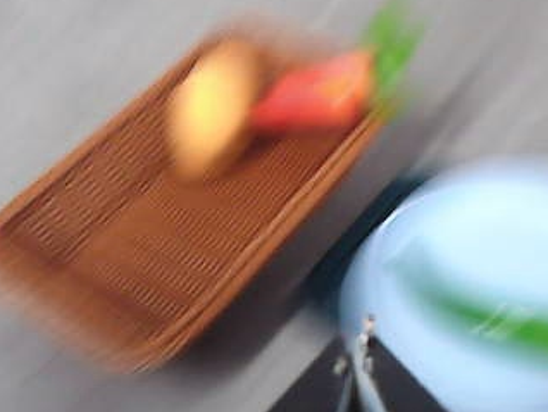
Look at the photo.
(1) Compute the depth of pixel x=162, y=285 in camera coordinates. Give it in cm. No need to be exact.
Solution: 57 centimetres
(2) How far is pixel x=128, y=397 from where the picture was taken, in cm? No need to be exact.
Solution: 53 centimetres
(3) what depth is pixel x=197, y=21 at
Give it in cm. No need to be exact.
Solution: 80 centimetres
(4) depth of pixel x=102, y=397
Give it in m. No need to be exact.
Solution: 0.53 metres
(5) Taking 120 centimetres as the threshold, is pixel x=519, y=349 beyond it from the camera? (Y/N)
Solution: N
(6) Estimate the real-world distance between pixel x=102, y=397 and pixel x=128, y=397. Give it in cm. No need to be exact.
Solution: 2 centimetres
